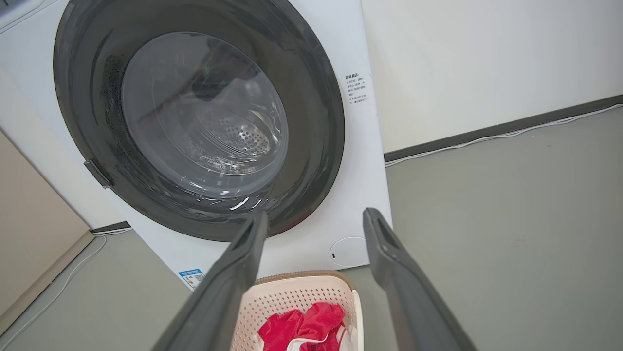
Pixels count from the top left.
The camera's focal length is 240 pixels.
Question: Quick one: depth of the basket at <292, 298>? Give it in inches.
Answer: 22.4 inches.

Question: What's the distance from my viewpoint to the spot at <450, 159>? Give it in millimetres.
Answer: 982 millimetres.

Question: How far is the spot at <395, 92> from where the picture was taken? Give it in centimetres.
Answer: 97.3 centimetres.

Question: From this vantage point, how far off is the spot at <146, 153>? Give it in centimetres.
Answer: 50.6 centimetres.

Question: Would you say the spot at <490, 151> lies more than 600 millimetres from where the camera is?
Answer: Yes.

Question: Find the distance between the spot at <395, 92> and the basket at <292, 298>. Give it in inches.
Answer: 34.0 inches.

